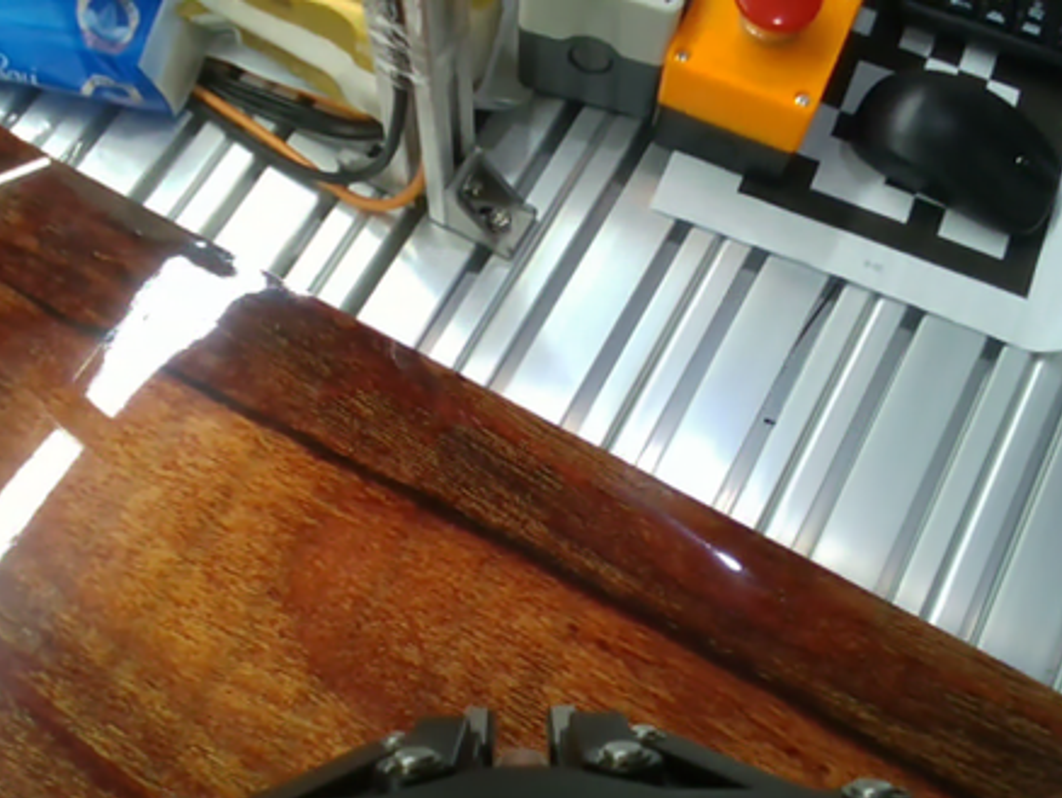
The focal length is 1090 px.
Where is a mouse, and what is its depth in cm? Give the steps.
Location: (944, 137)
Opposite edges: (863, 99), (1059, 185)
Size in the image = sqrt((1059 - 863)^2 + (185 - 99)^2) = 214 px
Real size: about 10.3 cm
Depth = focal length * real size / size in the image = 1090 * 10.3 / 214 = 52.5 cm
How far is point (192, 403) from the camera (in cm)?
50.3
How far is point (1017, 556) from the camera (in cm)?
49.7
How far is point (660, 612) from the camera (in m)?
0.480
